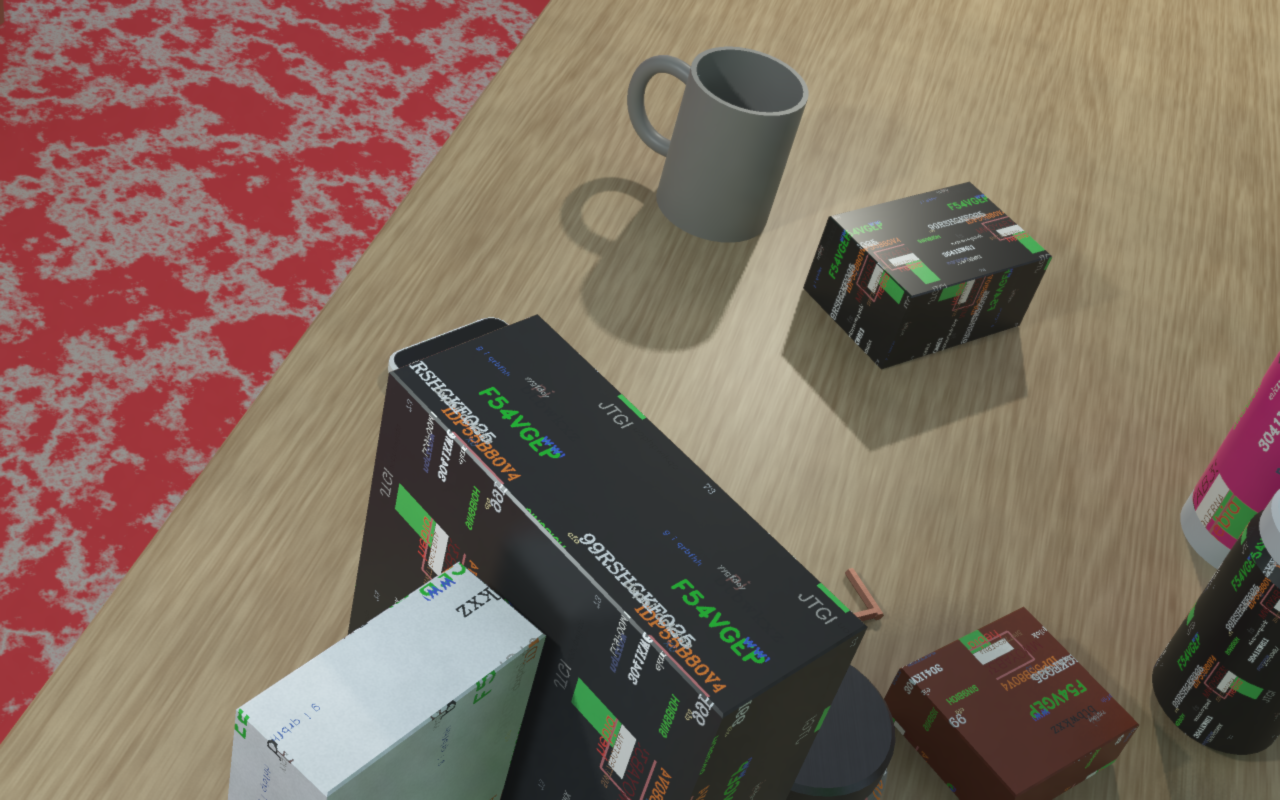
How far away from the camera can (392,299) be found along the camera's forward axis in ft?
2.867

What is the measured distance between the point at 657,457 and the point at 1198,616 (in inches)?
13.03

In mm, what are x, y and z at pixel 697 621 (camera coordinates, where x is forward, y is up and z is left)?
(489, -63, -16)

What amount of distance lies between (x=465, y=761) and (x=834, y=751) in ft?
0.448

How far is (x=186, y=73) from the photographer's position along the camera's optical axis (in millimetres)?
2215

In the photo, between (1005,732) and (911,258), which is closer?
(1005,732)

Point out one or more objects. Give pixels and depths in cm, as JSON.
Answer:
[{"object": "mug", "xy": [722, 138], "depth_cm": 92.5}]

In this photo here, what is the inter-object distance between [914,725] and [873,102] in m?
0.514

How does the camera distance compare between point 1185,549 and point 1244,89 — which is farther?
point 1244,89

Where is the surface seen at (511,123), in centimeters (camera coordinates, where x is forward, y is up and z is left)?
(101.2, 16.3, 7.6)

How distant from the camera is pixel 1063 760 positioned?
70.8 cm

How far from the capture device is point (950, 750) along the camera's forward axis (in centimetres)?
71.4

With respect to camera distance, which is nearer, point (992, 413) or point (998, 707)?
point (998, 707)

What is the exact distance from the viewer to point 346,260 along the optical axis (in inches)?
79.20

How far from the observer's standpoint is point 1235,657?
28.76 inches

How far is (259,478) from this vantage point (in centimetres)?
76.6

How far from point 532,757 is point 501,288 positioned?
0.389m

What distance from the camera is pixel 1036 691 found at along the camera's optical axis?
28.85 inches
